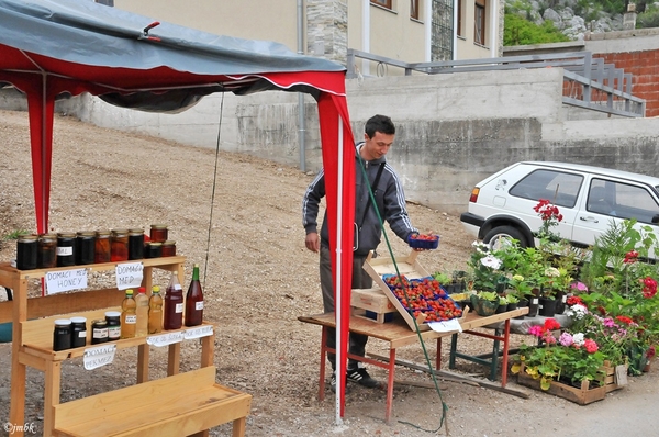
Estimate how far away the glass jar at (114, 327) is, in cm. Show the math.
Edges: (112, 310), (112, 340)
True size ≈ 16.6 cm
Size in pixels = 340 − 310 = 30 px
Focal length ≈ 740 px
Distance = focal length × true size ÷ size in pixels = 740 × 16.6 ÷ 30 = 409.5 cm
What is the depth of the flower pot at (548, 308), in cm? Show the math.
Edges: (547, 298), (547, 317)
True size ≈ 16.9 cm
Size in pixels = 317 − 298 = 19 px
Distance = focal length × true size ÷ size in pixels = 740 × 16.9 ÷ 19 = 658.2 cm
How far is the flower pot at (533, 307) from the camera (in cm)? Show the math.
Edges: (534, 296), (532, 317)
True size ≈ 18.7 cm
Size in pixels = √((534 − 532)² + (317 − 296)²) = 21 px
Distance = focal length × true size ÷ size in pixels = 740 × 18.7 ÷ 21 = 659.0 cm
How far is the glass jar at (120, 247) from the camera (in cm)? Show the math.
Edges: (120, 229), (119, 261)
True size ≈ 19.9 cm
Size in pixels = √((120 − 119)² + (261 − 229)²) = 32 px
Distance = focal length × true size ÷ size in pixels = 740 × 19.9 ÷ 32 = 460.2 cm
